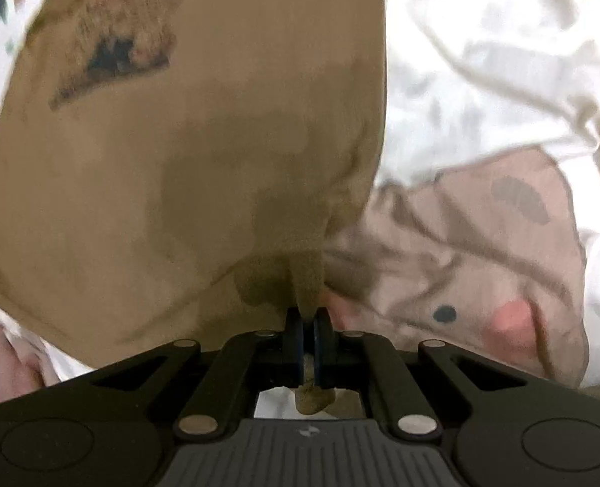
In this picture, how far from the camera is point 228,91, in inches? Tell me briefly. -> Looking through the camera, point 228,91 is about 9.3 in away.
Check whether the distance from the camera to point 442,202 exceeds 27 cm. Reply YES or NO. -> NO
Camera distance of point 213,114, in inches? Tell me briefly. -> Point 213,114 sits 9.5 in from the camera.
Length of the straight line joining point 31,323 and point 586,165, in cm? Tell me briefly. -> The real-world distance between point 31,323 and point 586,165 is approximately 48.6 cm.
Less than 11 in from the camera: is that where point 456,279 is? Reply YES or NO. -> YES
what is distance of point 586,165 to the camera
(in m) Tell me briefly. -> Point 586,165 sits 0.150 m from the camera.
